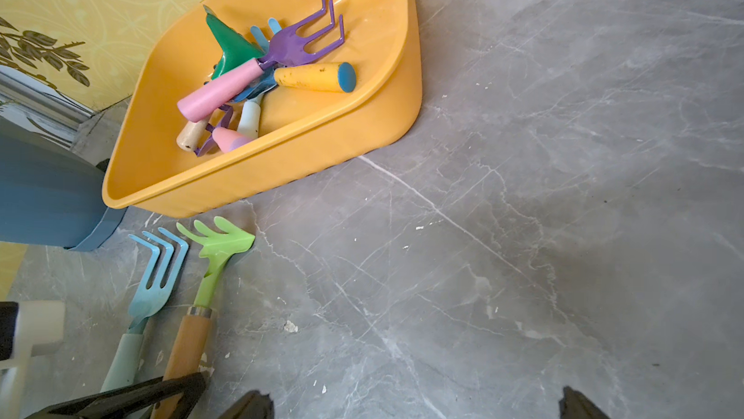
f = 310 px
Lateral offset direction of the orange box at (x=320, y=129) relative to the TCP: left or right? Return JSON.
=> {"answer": "left"}
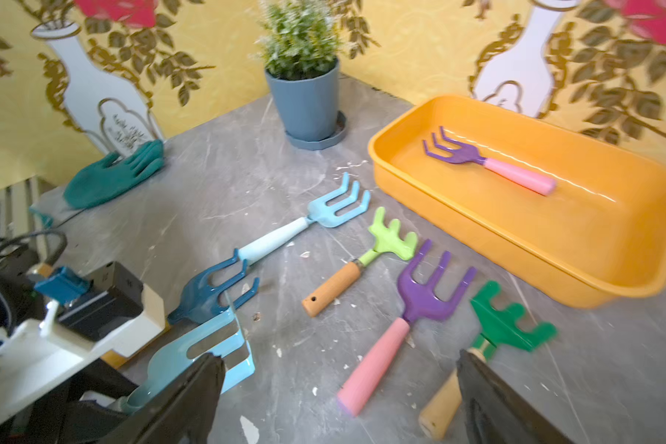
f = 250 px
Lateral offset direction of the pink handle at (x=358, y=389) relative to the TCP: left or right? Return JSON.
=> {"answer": "right"}
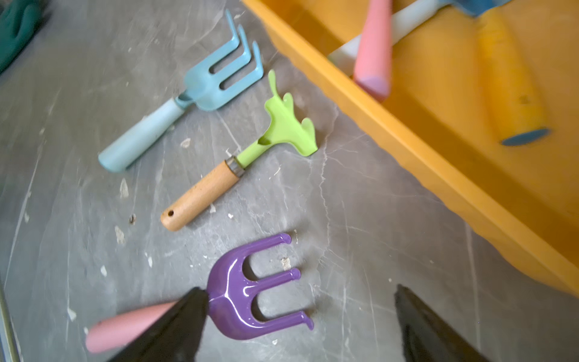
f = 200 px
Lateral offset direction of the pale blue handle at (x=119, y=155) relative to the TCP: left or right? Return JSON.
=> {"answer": "left"}
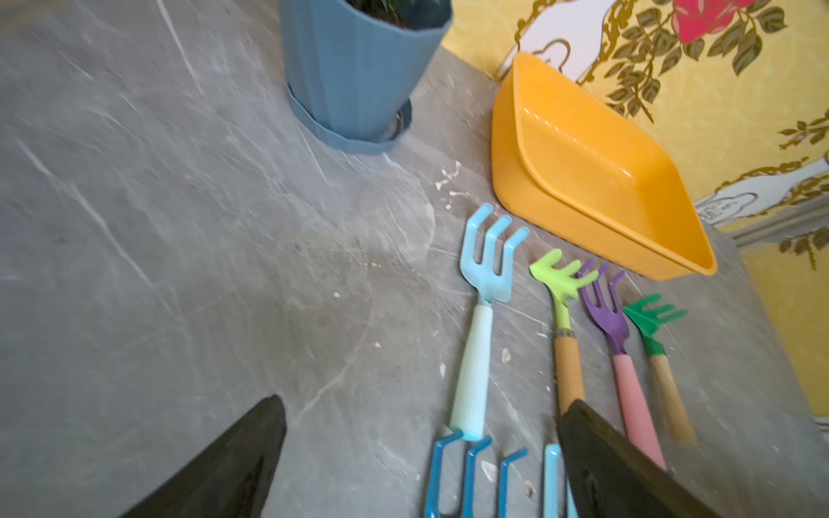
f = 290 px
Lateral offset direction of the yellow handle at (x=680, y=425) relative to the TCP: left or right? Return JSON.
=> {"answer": "right"}
